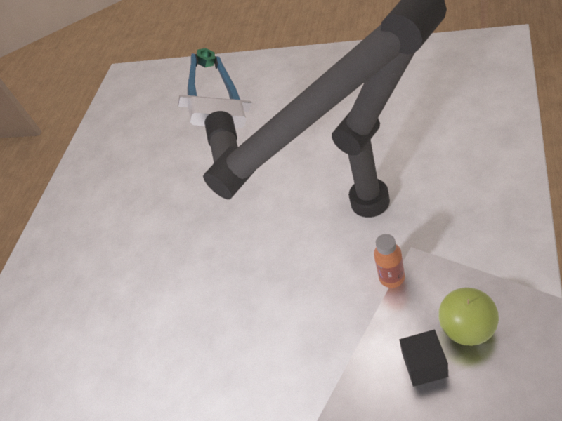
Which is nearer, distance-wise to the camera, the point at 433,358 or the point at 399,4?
the point at 399,4

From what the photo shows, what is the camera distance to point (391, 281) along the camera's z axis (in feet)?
3.046

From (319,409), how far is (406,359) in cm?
15.2

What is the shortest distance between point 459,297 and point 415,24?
1.290ft

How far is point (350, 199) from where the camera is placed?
1.038 m

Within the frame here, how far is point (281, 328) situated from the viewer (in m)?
0.951

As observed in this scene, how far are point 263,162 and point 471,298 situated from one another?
13.94 inches

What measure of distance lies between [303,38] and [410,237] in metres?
2.049

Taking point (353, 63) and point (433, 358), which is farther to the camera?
point (433, 358)

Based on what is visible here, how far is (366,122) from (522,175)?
0.349m

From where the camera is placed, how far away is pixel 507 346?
84.1 cm

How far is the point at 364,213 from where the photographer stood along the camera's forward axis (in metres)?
1.034

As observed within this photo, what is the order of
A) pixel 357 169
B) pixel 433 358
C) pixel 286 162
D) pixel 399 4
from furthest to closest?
pixel 286 162 > pixel 357 169 > pixel 433 358 > pixel 399 4

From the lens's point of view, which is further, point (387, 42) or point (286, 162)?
point (286, 162)

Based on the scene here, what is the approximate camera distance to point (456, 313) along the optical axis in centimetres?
81.4

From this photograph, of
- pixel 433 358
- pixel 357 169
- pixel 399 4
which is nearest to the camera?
pixel 399 4

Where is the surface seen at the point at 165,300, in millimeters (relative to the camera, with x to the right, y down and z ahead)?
(-209, 163, 1042)

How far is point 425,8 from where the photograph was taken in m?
0.655

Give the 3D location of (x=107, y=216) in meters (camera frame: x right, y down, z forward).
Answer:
(-0.364, 0.013, 1.211)

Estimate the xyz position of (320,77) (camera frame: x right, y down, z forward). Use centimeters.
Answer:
(5.1, -17.1, 74.1)

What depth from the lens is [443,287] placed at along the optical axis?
92.4 cm

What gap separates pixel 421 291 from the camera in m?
0.929

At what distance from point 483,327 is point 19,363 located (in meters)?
0.795
